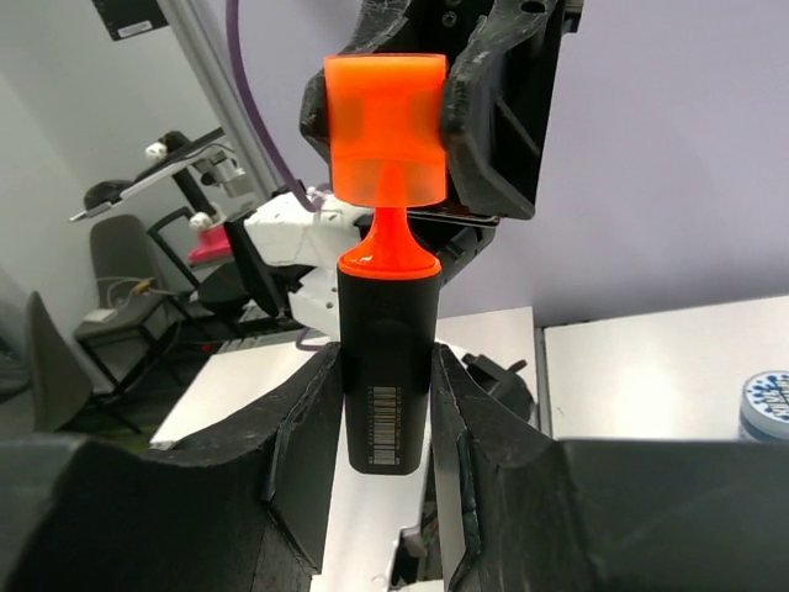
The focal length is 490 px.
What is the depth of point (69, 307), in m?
2.339
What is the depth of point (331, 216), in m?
0.377
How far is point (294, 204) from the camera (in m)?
0.433
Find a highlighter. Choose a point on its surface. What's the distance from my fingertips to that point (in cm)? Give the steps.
Where the fingertips would meet: at (386, 354), depth: about 14.9 cm
Highlighter: at (385, 98), depth: about 9.9 cm
Forward = object depth - fingertip depth = 9.9 - 14.9 = -5.0 cm
Right of the fingertips: about 0.2 cm
Down from the fingertips: about -5.9 cm
Distance = sqrt(forward^2 + right^2 + down^2) = sqrt((-5.0)^2 + 0.2^2 + (-5.9)^2) = 7.7 cm
